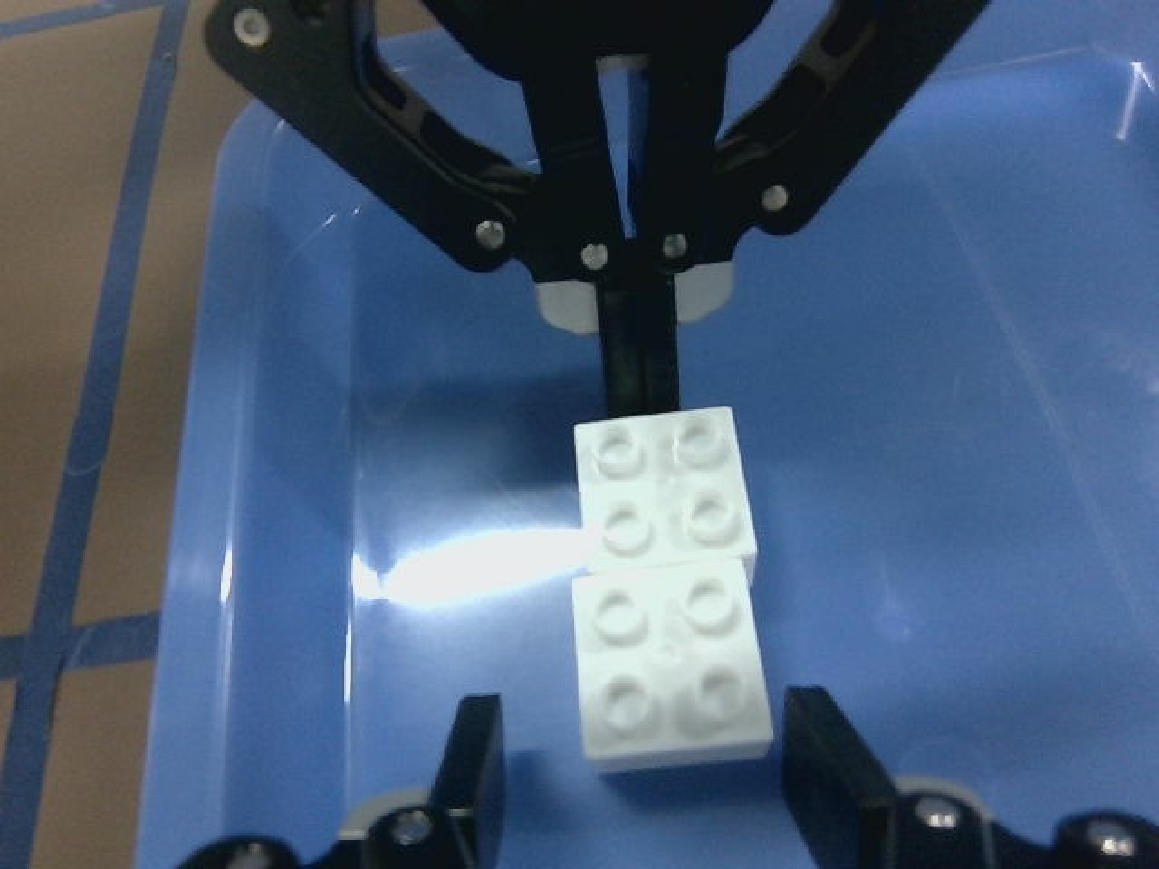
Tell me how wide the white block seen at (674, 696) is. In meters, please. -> 0.032 meters.
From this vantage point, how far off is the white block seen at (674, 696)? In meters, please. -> 0.143 meters.
